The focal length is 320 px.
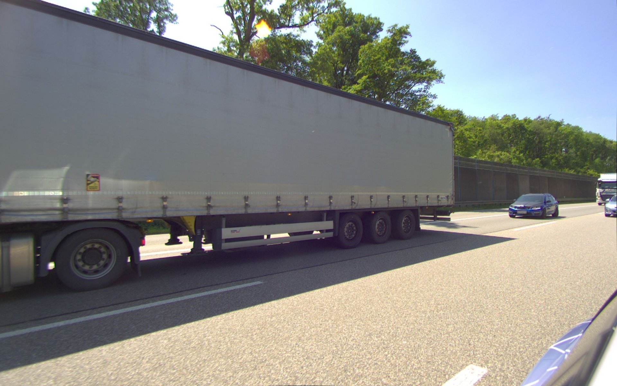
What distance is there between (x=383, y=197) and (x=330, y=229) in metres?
1.99

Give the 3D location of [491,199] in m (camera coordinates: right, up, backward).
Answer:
(20.30, -1.06, -34.68)

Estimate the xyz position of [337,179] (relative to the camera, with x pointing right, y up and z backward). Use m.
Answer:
(0.84, 0.25, -8.09)

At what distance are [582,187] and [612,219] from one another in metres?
53.2

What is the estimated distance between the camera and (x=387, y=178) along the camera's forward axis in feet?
30.6

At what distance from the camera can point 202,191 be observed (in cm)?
584

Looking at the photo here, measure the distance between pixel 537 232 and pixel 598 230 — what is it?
2.90 m

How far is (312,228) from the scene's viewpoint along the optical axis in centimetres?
762

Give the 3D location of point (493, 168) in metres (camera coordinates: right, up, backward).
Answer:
(21.15, 2.25, -35.64)

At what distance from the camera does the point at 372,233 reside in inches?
363

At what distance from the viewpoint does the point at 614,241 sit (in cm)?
983

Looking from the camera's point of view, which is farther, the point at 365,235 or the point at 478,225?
the point at 478,225

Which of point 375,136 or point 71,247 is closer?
point 71,247

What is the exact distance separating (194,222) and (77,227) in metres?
1.90

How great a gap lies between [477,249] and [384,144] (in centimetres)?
365

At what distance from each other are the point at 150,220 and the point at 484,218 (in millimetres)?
17454

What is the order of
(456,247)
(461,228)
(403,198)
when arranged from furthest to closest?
(461,228) → (403,198) → (456,247)

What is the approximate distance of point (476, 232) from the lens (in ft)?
38.3

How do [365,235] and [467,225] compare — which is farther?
[467,225]

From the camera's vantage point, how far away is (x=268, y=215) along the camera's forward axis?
293 inches

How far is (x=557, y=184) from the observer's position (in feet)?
163

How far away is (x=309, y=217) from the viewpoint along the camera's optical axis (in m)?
8.21

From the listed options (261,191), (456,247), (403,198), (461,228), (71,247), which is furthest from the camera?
(461,228)
